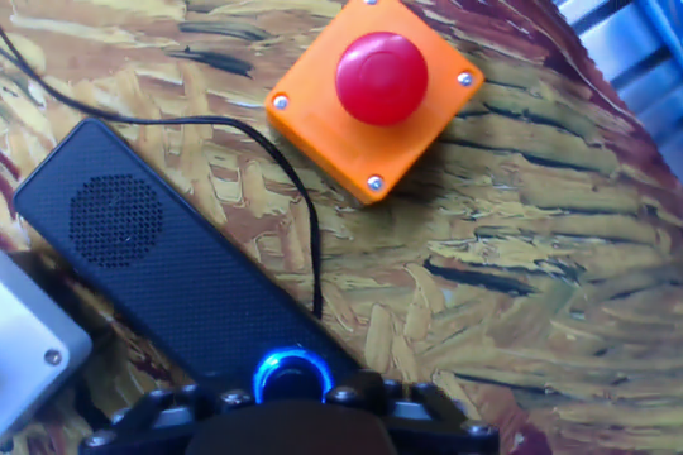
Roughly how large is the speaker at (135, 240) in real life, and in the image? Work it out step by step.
Real size ≈ 14.6 cm
Edge pixels: (47, 158), (273, 368)
Size in the image = sqrt((273 - 47)^2 + (368 - 158)^2) = 309 px
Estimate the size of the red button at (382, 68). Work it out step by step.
Real size ≈ 3.9 cm
Edge pixels: (375, 124), (388, 33)
Size in the image = sqrt((388 - 375)^2 + (124 - 33)^2) = 92 px
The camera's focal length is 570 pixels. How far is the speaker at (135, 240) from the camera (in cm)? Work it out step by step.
Depth = focal length * real size / size in the image = 570 * 14.6 / 309 = 26.9 cm
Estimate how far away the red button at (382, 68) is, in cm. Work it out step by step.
Depth = focal length * real size / size in the image = 570 * 3.9 / 92 = 24.2 cm
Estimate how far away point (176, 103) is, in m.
0.326
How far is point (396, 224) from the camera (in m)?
0.327
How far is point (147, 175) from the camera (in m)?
0.272
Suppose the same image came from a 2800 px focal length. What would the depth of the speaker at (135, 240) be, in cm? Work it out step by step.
Depth = focal length * real size / size in the image = 2800 * 14.6 / 309 = 132.3 cm
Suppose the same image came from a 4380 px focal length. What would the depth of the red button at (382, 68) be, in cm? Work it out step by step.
Depth = focal length * real size / size in the image = 4380 * 3.9 / 92 = 185.7 cm
